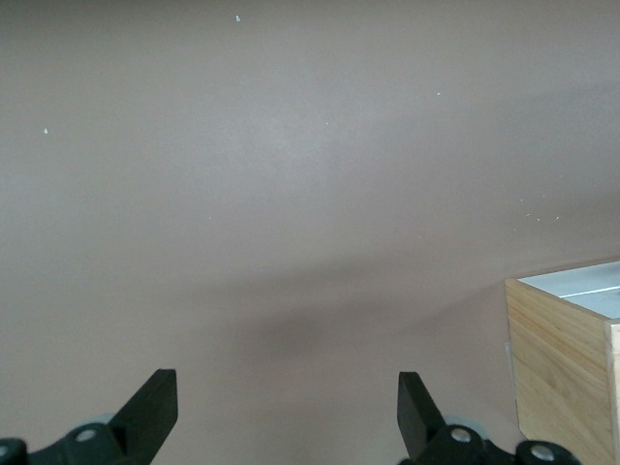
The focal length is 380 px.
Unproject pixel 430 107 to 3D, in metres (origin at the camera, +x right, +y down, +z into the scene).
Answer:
(0.172, -0.190, 0.548)

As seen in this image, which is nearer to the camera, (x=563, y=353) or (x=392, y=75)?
(x=563, y=353)

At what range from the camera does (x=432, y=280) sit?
0.582 m

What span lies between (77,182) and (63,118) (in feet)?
0.307

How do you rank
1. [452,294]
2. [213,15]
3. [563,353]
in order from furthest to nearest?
[452,294] → [213,15] → [563,353]

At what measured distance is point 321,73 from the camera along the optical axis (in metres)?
0.540

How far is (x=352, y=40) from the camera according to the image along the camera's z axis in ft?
1.754

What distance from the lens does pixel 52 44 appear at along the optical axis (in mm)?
530

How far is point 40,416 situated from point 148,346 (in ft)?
0.704

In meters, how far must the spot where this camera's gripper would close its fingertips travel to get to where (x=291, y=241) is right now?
0.411

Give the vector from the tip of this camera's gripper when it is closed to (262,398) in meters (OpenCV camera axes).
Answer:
(-0.072, 0.199, 0.439)

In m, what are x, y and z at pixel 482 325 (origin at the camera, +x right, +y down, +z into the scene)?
(0.270, 0.142, 0.593)

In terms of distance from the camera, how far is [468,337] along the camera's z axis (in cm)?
59.5

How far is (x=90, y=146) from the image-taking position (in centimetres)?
54.8

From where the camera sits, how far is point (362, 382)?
60.2cm

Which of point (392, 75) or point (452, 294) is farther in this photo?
point (452, 294)

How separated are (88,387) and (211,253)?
29.9 centimetres

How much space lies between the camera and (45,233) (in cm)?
56.3

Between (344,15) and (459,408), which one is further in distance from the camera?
(459,408)

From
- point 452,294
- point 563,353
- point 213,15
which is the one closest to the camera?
point 563,353

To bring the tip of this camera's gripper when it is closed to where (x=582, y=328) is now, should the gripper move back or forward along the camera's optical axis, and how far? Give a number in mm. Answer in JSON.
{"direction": "forward", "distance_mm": 264}

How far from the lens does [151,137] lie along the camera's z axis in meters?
0.548

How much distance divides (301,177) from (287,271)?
0.473 ft

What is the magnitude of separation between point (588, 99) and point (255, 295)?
1.892ft

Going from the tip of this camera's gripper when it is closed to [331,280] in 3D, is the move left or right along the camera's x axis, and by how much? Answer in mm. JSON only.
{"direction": "right", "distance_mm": 39}

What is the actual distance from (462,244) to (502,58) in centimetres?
27.7

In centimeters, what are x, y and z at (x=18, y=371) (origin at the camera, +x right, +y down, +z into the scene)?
(-46.6, 21.3, 59.0)
